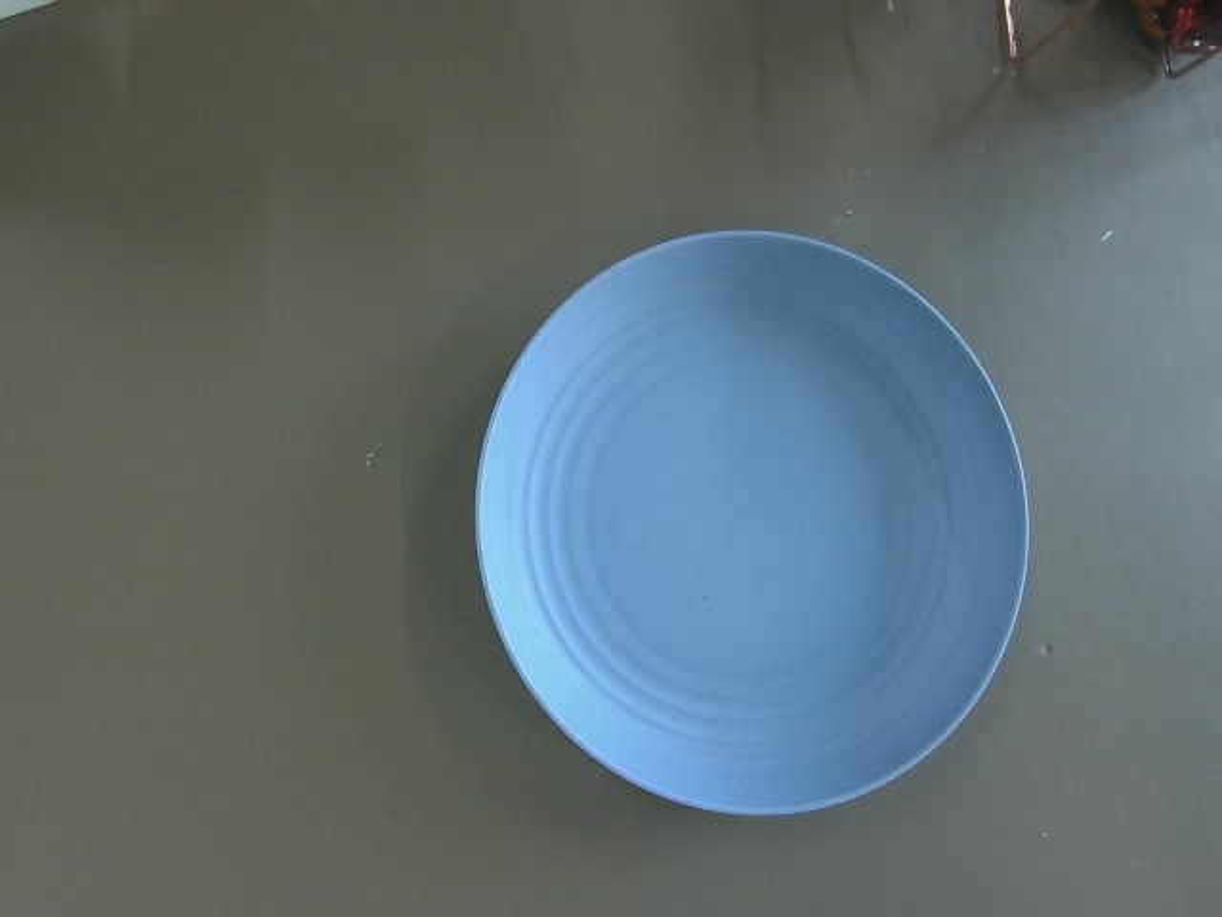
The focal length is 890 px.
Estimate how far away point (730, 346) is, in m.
0.374
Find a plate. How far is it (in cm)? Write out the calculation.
Location: (751, 520)
Edges: (752, 232), (752, 814)
Size in the image = 814 − 232 = 582 px
Physical size ≈ 22.5 cm
Distance from the camera = focal length × physical size / size in the image = 890 × 22.5 / 582 = 34.4 cm
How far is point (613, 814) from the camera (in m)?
0.346
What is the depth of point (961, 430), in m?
0.377
